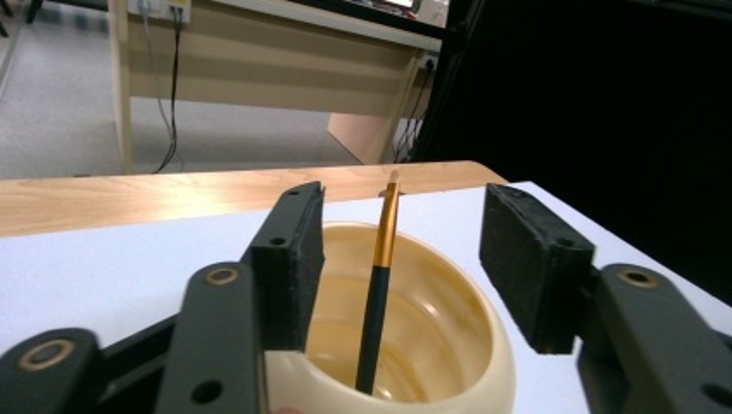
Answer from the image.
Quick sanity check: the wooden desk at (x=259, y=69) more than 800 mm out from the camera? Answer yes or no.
yes
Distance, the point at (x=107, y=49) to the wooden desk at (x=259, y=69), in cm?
176.9 cm
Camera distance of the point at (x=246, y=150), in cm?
178.9 cm
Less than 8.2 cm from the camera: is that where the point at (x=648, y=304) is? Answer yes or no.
yes
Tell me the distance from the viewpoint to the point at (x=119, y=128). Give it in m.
1.384 m
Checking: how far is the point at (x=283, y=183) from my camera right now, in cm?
38.9 cm
